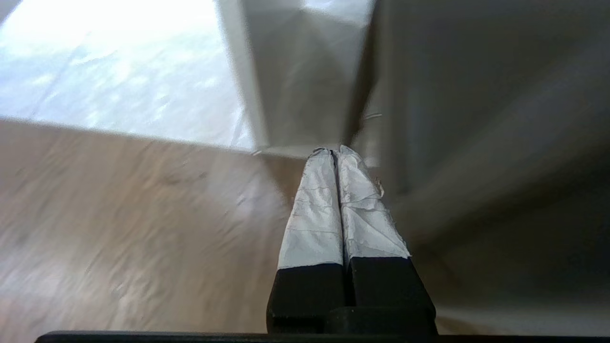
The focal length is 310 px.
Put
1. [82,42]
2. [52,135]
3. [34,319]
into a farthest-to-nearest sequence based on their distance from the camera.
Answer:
[82,42] > [52,135] > [34,319]

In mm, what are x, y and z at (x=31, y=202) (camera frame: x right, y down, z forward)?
(-712, 70, 797)

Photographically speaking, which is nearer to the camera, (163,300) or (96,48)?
(163,300)

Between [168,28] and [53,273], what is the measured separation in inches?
32.70

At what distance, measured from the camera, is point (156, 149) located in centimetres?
86.6

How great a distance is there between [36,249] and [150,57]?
2.113ft

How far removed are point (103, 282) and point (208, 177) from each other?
13.44 inches

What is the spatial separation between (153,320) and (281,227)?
349 mm

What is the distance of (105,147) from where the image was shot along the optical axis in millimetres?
866

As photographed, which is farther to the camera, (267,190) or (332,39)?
(332,39)

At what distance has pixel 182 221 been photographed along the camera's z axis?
0.78 metres

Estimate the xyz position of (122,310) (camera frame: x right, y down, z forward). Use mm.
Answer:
(-411, 304, 690)

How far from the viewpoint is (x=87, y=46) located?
3.371ft

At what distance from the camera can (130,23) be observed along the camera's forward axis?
1083mm

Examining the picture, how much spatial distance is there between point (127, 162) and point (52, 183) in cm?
19.9

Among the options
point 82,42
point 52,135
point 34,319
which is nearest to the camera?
point 34,319

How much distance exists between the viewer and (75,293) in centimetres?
70.4

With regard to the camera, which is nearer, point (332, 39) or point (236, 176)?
point (236, 176)

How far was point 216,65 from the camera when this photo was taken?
1.01 m

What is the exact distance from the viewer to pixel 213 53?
103.0 cm

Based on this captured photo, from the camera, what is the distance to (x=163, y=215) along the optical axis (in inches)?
30.89

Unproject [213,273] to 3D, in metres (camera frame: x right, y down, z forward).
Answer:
(-0.217, 0.230, 0.725)

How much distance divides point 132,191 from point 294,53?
639 mm
